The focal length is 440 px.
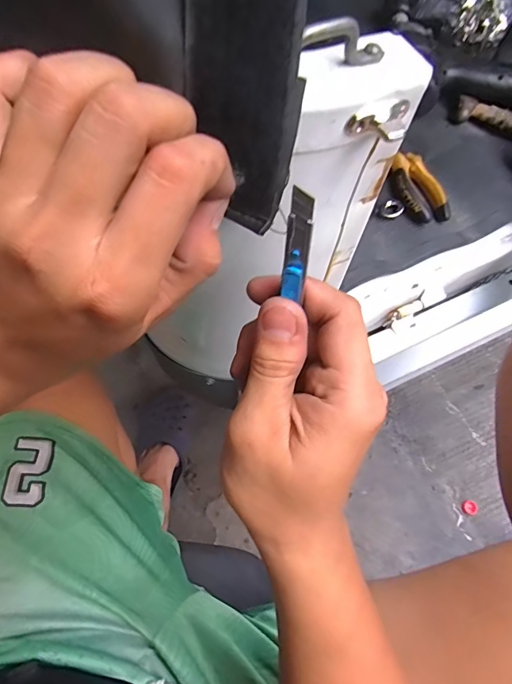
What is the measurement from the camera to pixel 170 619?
400 mm

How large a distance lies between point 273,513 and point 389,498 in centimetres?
94.2

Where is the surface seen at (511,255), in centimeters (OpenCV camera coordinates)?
(29.4, -10.0, 50.9)

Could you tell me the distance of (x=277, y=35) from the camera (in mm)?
147

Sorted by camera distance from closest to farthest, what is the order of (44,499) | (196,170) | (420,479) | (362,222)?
(196,170) → (362,222) → (44,499) → (420,479)

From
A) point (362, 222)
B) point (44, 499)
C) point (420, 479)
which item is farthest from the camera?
point (420, 479)

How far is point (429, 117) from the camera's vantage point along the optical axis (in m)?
0.529

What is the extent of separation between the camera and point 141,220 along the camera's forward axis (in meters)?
0.139

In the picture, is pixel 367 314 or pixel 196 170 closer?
pixel 196 170

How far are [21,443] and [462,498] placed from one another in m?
1.074

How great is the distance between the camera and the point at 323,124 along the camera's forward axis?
0.176 metres

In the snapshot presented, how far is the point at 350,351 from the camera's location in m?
0.189

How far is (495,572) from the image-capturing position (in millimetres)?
314

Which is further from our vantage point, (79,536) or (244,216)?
(79,536)

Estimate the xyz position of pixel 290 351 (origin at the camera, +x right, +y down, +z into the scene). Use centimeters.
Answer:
(1.5, 0.4, 19.3)

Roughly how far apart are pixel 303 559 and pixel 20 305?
0.169 metres

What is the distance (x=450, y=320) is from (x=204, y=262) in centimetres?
41.0

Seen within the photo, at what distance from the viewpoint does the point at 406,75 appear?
17.8 cm

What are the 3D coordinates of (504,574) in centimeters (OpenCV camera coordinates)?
(17.4, 16.3, 30.9)

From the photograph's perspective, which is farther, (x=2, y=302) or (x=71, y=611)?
(x=71, y=611)

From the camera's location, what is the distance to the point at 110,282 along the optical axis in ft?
0.465

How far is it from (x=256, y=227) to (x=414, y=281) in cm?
32.2
